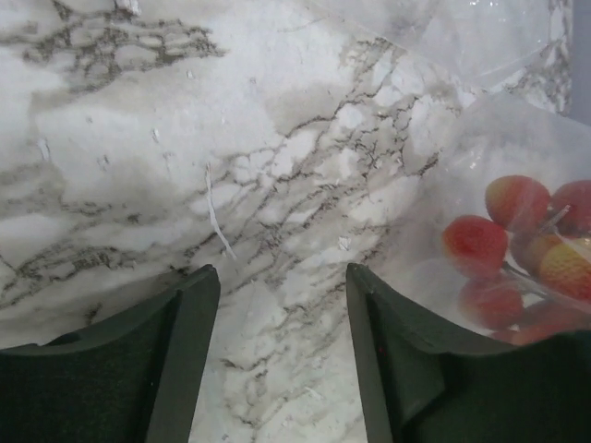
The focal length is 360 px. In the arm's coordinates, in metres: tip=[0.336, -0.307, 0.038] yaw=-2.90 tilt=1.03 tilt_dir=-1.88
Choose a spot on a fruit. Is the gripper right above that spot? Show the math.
Fruit: pixel (515, 217)
Going straight down, the gripper lands at: (249, 264)
Gap right in the image ≈ 0.125 m
Gap up in the image ≈ 0.020 m
Image right, in the arm's axes = (cos(yaw), sin(yaw)) = (cos(-2.90), sin(-2.90)) = (-0.971, -0.239)
Image up, in the arm's axes = (-sin(yaw), cos(yaw)) = (0.239, -0.971)
Move = gap right × image right + gap up × image up = 0.125 × (-0.971, -0.239) + 0.020 × (0.239, -0.971) = (-0.117, -0.049) m
New position = tip + move = (0.336, -0.307) + (-0.117, -0.049) = (0.219, -0.356) m
Distance to move = √((-0.117)² + (-0.049)²) = 0.127 m
Lined up (within 0.02 m)? 0.127 ≥ 0.02, so no
